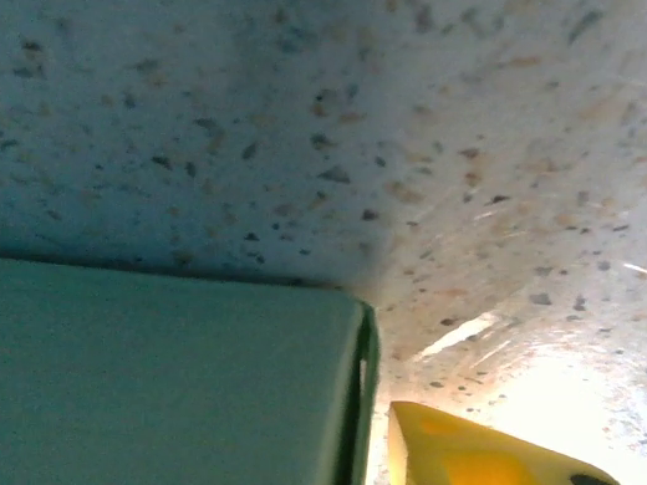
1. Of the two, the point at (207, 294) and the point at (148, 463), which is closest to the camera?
the point at (148, 463)
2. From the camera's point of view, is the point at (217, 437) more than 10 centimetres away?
no
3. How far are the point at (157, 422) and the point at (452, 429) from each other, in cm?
4.4 centimetres
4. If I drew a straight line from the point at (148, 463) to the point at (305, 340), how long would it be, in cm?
2.6 centimetres
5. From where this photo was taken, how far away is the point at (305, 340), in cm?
7.3 centimetres
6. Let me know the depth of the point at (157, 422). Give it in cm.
6.4 centimetres
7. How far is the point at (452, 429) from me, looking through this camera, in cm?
7.6 centimetres
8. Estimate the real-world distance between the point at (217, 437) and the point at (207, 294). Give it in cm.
2.5 centimetres
